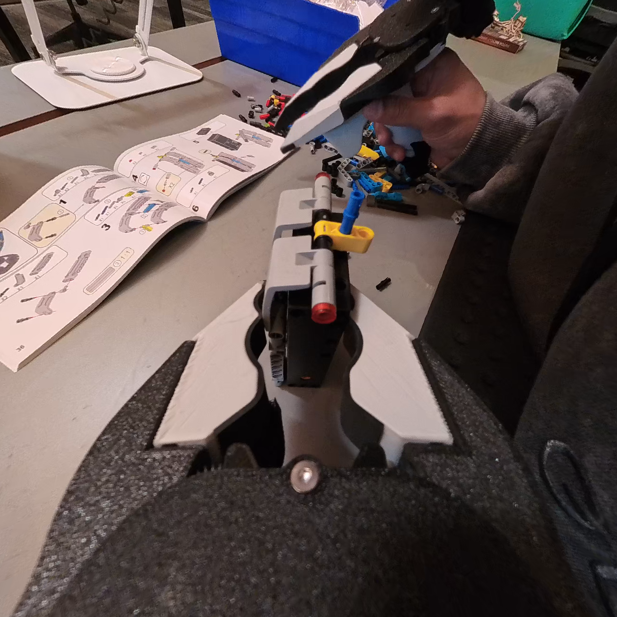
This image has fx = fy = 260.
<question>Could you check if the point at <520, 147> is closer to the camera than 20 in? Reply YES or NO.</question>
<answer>YES</answer>
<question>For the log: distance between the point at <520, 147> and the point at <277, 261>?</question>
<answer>11.6 in</answer>
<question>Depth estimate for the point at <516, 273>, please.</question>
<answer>8.6 in</answer>
